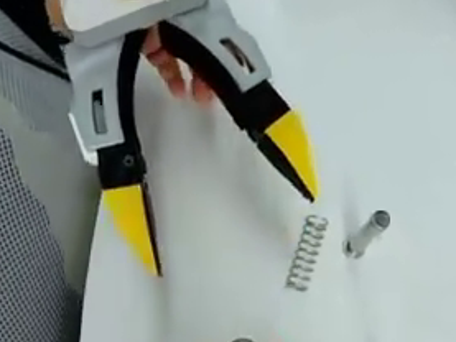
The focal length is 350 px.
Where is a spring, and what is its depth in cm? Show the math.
Pixel: (311, 235)
Endpoints: (296, 288), (318, 215)
Size in pixels = sqrt((318 - 296)^2 + (288 - 215)^2) = 76 px
Physical size ≈ 5.4 cm
Distance from the camera = focal length * physical size / size in pixels = 350 * 5.4 / 76 = 24.9 cm
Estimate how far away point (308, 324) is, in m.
0.22
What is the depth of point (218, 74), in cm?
18.9
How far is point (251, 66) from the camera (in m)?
0.18
